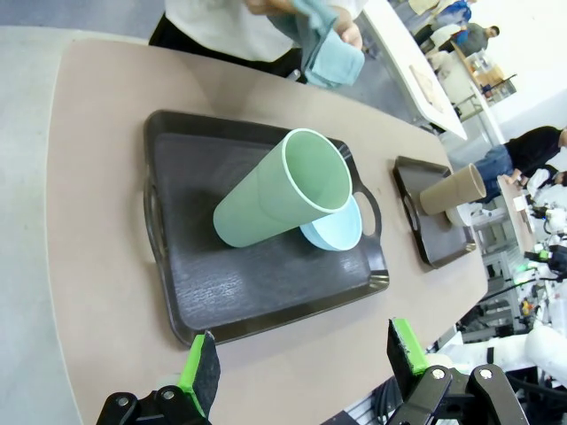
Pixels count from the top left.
Q1. Which is at less depth: the surface at (237,324) or the surface at (504,127)?
A1. the surface at (237,324)

Q2. Which is at less depth: the surface at (494,13) or the surface at (68,155)?
A2. the surface at (68,155)

Q3. Which is at less depth: the surface at (66,295) or the surface at (211,388)?
A3. the surface at (211,388)

